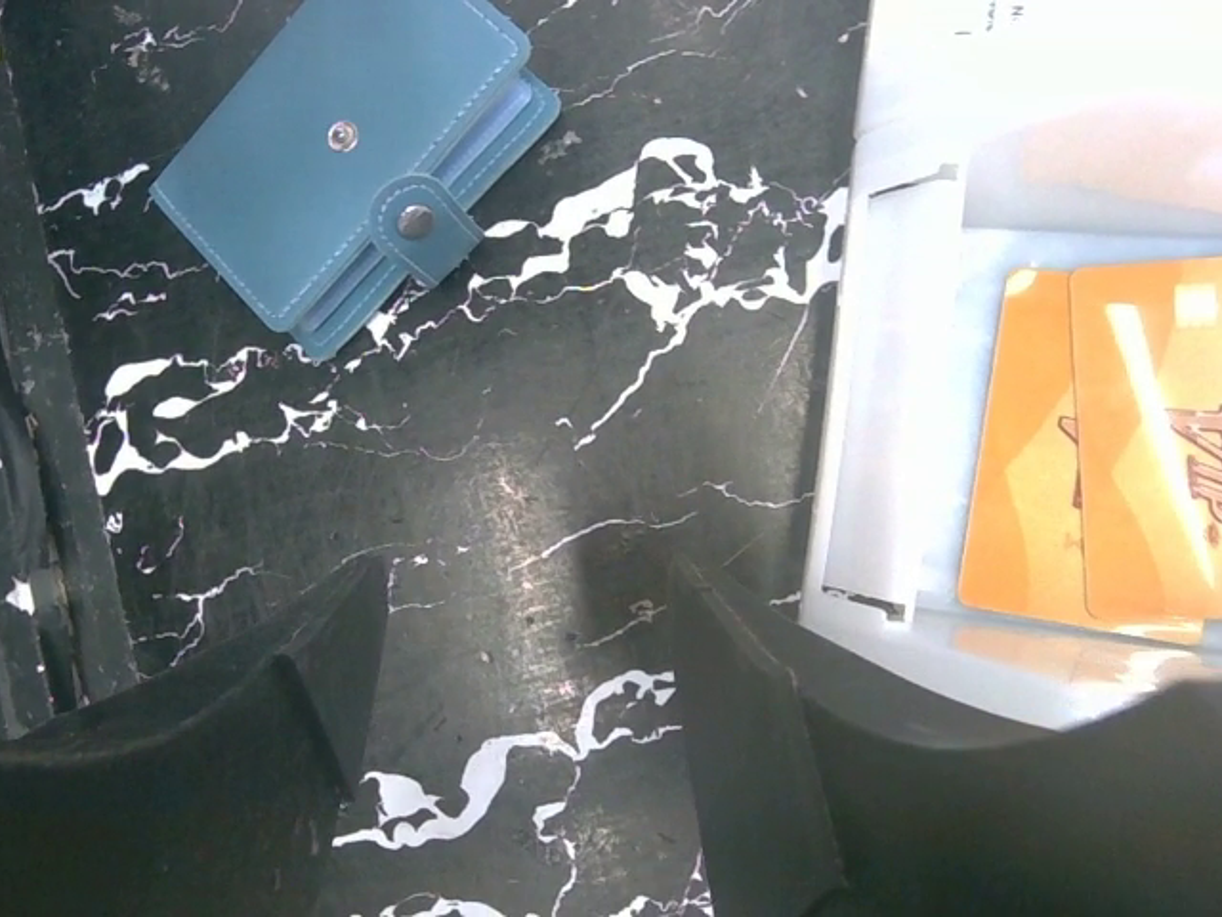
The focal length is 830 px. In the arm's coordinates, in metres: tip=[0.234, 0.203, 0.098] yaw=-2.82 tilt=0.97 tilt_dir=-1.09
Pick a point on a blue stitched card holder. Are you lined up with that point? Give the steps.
Blue stitched card holder: pixel (384, 109)
Where the gripper would land if it went straight down: (591, 558)
Gap right in the image: about -0.052 m
Gap up in the image: about 0.123 m
Image right, in the arm's axes = (cos(yaw), sin(yaw)) = (cos(-2.82), sin(-2.82)) = (-0.949, -0.316)
Image up, in the arm's axes = (-sin(yaw), cos(yaw)) = (0.316, -0.949)
Move = gap right * image right + gap up * image up = -0.052 * (-0.949, -0.316) + 0.123 * (0.316, -0.949) = (0.088, -0.100) m
New position = tip + move = (0.234, 0.203) + (0.088, -0.100) = (0.322, 0.103) m
Distance to move = sqrt(0.088^2 + (-0.100)^2) = 0.133 m
Lined up (within 0.02 m)? 0.133 >= 0.02, so no
